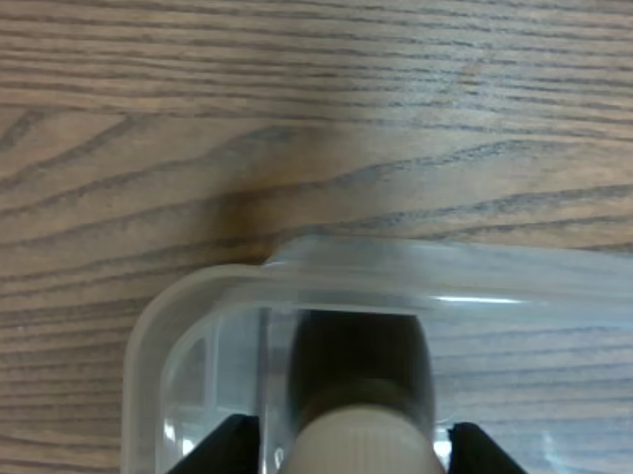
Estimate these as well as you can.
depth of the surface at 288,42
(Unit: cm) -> Looks like 17.7 cm.
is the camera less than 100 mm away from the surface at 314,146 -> no
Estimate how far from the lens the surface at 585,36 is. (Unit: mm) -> The camera is 171 mm from the surface at 585,36.
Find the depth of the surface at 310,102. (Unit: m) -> Looks like 0.180 m.
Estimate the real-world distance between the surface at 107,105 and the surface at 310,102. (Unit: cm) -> Close to 6.8 cm.
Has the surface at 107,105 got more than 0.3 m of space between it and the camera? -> no
